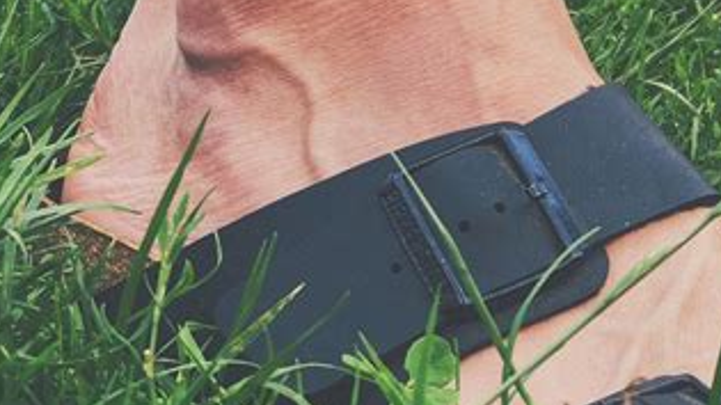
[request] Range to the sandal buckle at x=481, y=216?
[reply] Depth: 68 cm.
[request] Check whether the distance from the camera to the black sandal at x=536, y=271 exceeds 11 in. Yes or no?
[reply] Yes.
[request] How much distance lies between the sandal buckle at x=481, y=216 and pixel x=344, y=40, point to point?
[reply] approx 7 cm
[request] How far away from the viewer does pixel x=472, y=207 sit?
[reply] It's 68 cm away.
